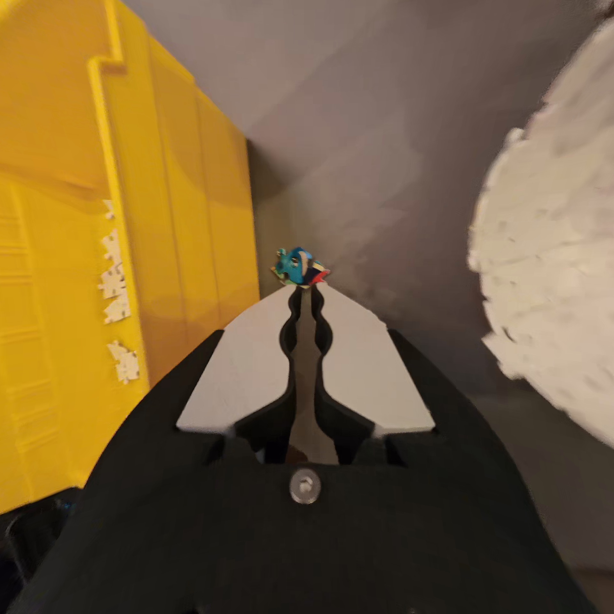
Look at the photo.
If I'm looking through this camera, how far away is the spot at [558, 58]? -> 11.5 centimeters
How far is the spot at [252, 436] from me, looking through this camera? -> 6.7 centimeters
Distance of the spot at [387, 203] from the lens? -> 15.1 centimeters
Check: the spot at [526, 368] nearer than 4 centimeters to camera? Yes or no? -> no
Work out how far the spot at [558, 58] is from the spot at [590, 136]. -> 5.5 centimeters
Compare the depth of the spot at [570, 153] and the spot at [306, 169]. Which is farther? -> the spot at [306, 169]
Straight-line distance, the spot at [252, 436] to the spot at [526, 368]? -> 9.5 centimeters
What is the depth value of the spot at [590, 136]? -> 9.2 centimeters
